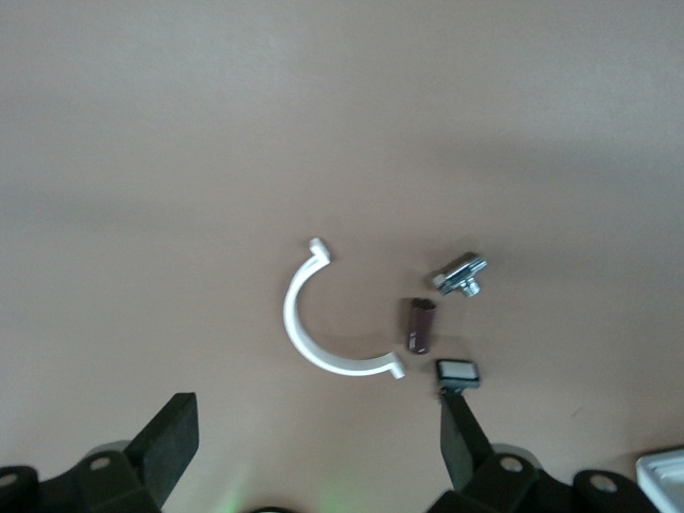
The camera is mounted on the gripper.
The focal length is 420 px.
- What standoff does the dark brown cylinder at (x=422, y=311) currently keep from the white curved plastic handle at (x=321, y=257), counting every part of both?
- 1.7 cm
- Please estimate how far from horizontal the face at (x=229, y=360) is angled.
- 0 deg
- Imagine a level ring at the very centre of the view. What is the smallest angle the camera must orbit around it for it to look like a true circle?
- 21 deg
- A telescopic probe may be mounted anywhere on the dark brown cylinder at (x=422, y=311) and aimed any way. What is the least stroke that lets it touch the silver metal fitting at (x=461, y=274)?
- 1.6 cm
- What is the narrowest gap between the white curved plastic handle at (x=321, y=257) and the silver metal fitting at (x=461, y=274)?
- 8.9 cm
